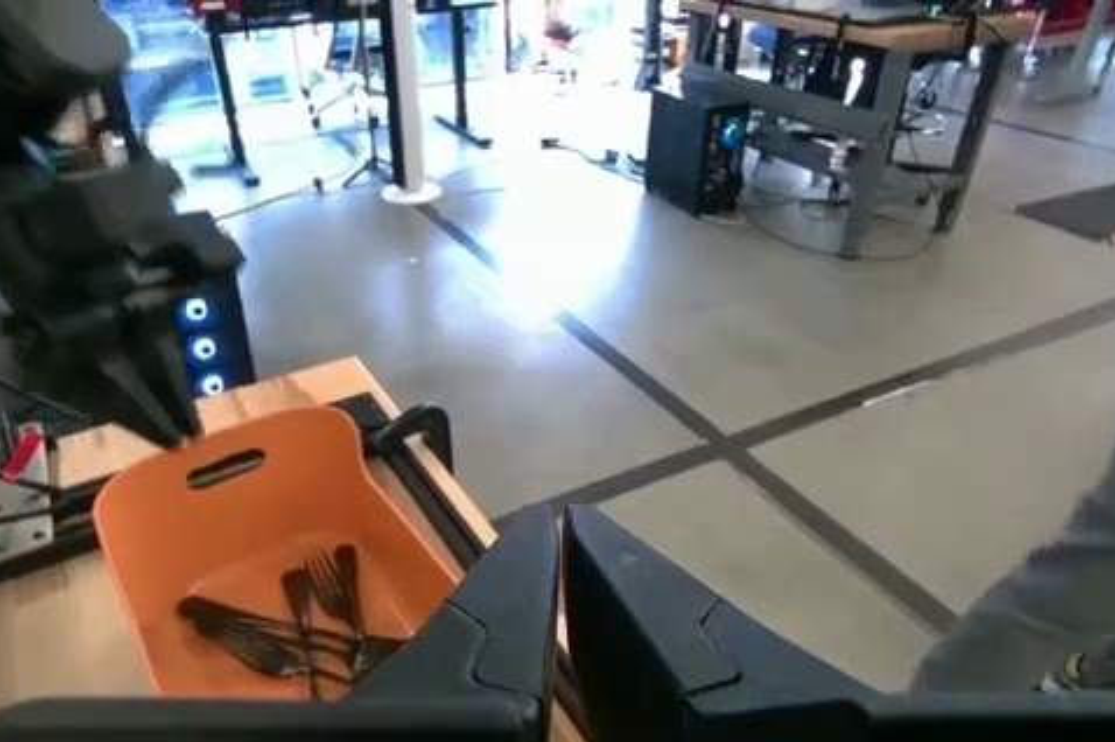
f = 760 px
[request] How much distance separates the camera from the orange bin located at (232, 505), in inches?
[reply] 22.9 inches.
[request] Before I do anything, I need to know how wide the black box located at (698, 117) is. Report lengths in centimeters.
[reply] 46.4 centimeters.
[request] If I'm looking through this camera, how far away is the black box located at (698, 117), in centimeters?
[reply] 349.4 centimeters.
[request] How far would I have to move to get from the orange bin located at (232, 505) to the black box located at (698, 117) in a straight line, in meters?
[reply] 3.436 meters.
